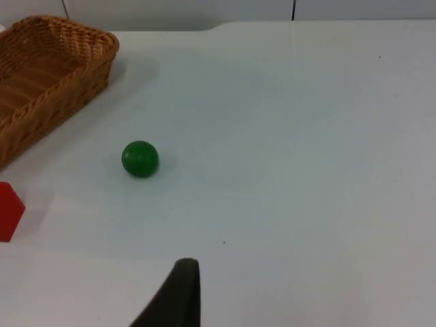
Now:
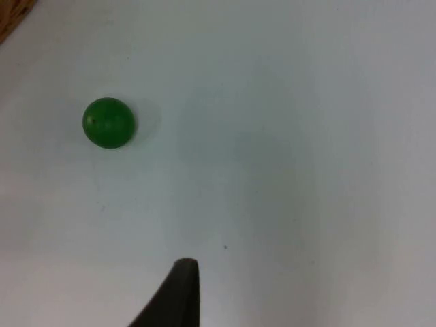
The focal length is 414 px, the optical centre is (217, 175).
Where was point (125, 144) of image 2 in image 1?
[150, 176]
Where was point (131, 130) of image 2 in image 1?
[155, 164]
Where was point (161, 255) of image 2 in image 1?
[173, 249]
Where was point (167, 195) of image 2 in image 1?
[179, 210]
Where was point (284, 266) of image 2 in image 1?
[270, 256]
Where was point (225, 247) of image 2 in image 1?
[224, 244]
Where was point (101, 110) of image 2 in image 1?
[136, 147]
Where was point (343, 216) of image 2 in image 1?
[314, 222]
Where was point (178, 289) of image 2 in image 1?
on the gripper
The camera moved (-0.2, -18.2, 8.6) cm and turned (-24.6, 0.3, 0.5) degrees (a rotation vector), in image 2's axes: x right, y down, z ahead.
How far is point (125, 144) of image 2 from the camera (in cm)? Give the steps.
In image 1: (150, 176)
Lens distortion: small
Corrected for the turn = (150, 176) rotated by (24.6, -0.3, -0.5) degrees = (140, -13)
Parallax in y = -13 - 144 = -157 px
Pixels from centre = -13 - 175 = -188 px
Depth = (focal length · move down - pixels from centre · move ahead) / parallax = (414 · (-18.2) - (-188) · 8.6) / (-157) = (-7534.8 - (-1616.8)) / (-157) = -5918 / (-157) = 37.7 cm
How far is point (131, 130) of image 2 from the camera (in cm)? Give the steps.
In image 1: (155, 164)
Lens distortion: small
Corrected for the turn = (155, 164) rotated by (24.6, -0.3, -0.5) degrees = (145, -27)
Parallax in y = -27 - 130 = -157 px
Pixels from centre = -27 - 175 = -202 px
Depth = (focal length · move down - pixels from centre · move ahead) / parallax = (414 · (-18.2) - (-202) · 8.6) / (-157) = (-7534.8 - (-1737.2)) / (-157) = -5797.6 / (-157) = 36.9 cm
